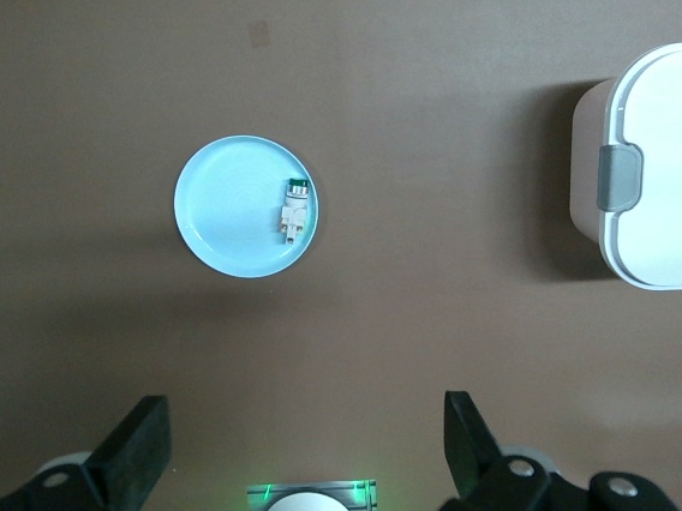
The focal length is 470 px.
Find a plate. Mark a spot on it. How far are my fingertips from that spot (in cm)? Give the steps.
Where the fingertips would meet: at (309, 403), depth ≈ 16.4 cm
Plate: at (232, 184), depth ≈ 60.3 cm
Forward = object depth - fingertip depth = 60.3 - 16.4 = 43.9 cm
Right of the fingertips ≈ -12.8 cm
Down from the fingertips ≈ -11.9 cm
Distance = √(forward² + right² + down²) = √(43.9² + (-12.8)² + (-11.9)²) = 47.3 cm
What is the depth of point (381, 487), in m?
0.70
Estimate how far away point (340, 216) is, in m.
0.61
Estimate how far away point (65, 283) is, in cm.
64.0
